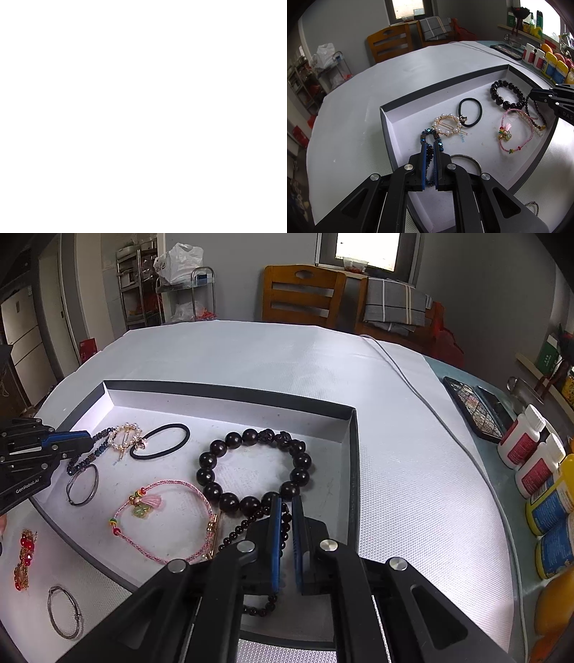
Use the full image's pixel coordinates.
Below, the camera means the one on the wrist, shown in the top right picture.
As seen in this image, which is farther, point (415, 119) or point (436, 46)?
point (436, 46)

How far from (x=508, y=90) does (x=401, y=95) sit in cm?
23.0

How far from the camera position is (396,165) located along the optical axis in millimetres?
101

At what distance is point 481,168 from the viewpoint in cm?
11.4

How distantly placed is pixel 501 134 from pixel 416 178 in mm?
128

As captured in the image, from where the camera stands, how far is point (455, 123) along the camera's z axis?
0.515ft

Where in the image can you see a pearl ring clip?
[447,125]

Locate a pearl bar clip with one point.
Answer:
[537, 131]

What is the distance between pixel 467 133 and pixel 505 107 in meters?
0.09

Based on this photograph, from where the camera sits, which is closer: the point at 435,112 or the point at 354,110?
the point at 435,112

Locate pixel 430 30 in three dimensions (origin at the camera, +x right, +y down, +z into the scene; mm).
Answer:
(-3, -831, 796)

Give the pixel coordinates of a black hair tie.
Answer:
(470, 112)

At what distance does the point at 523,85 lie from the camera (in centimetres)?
18.3

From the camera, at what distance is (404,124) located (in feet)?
0.56

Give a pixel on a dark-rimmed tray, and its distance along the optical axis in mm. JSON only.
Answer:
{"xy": [445, 84], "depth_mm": 169}

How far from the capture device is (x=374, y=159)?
14.0 cm

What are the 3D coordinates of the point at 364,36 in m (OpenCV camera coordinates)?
(-0.632, -0.790, 0.696)

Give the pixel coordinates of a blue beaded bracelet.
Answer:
(428,132)

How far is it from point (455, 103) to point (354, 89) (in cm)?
30.8

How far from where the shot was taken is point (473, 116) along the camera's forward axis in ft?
0.54

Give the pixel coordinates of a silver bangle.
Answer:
[473, 159]

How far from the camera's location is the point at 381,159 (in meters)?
0.14

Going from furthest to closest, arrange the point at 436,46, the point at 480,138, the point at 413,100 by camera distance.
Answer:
the point at 436,46
the point at 413,100
the point at 480,138
